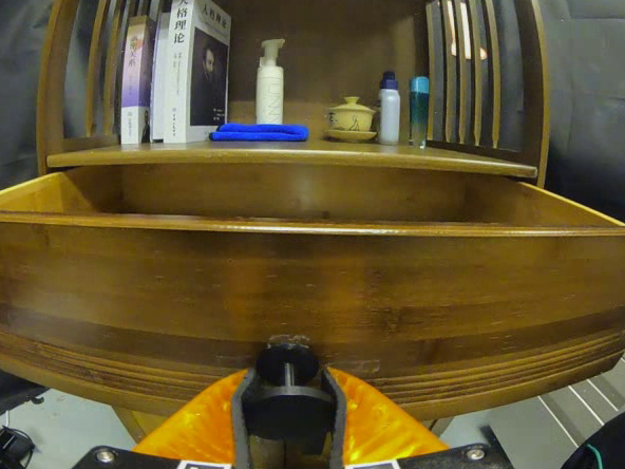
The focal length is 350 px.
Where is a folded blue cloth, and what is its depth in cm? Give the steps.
Position in the image: (259, 133)
Edges: (214, 131), (308, 133)
Apparent size = √((308 − 214)² + (133 − 131)²) = 94 px
Actual size ≈ 13.9 cm
Depth = focal length × actual size / apparent size = 350 × 13.9 / 94 = 51.8 cm
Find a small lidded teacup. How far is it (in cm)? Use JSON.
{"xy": [352, 117], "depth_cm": 50.1}
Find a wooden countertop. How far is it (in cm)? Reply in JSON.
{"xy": [111, 154], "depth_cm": 30.5}
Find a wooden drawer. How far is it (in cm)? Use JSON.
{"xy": [290, 281], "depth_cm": 13.9}
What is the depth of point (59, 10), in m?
0.230
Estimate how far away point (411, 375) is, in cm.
15.6
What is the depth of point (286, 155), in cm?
29.9
